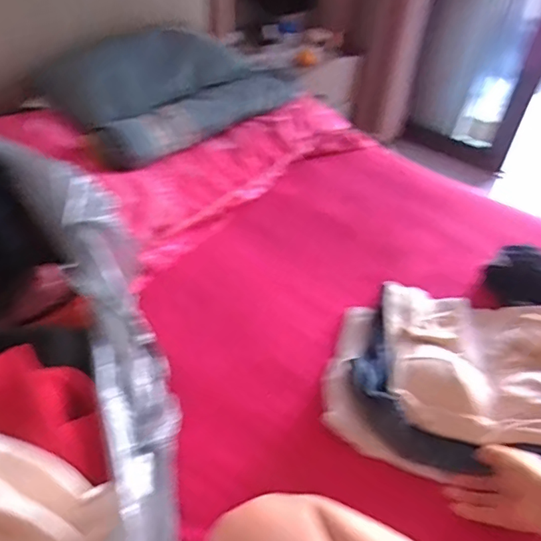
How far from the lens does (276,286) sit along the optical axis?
31.26 inches

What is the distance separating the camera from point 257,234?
35.00 inches

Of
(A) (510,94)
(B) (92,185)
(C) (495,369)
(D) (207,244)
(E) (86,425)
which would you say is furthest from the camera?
(A) (510,94)

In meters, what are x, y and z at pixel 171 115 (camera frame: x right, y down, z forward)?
(-0.172, -0.271, 0.899)

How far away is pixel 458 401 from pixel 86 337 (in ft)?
1.443

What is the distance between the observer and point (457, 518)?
56.5cm

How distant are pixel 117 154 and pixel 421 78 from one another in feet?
7.356

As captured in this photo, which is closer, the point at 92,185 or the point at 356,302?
the point at 92,185

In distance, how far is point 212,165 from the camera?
35.04 inches

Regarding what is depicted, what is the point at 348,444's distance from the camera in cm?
61.0

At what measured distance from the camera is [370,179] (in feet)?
3.483

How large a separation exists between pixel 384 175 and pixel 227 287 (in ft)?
1.525

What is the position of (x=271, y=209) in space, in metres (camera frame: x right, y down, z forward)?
(0.002, -0.113, 0.945)

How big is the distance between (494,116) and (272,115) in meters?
1.611

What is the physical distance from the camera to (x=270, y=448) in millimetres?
611

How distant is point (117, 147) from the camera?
0.832m

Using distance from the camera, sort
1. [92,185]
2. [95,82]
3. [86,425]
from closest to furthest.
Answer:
1. [86,425]
2. [92,185]
3. [95,82]

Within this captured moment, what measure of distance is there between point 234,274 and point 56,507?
53.8 cm

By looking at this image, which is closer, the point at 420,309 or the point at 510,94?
the point at 420,309

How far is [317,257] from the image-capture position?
858 mm

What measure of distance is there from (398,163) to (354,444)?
0.663 meters

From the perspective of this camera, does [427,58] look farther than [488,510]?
Yes

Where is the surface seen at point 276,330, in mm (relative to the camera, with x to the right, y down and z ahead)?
(8, 84, 724)
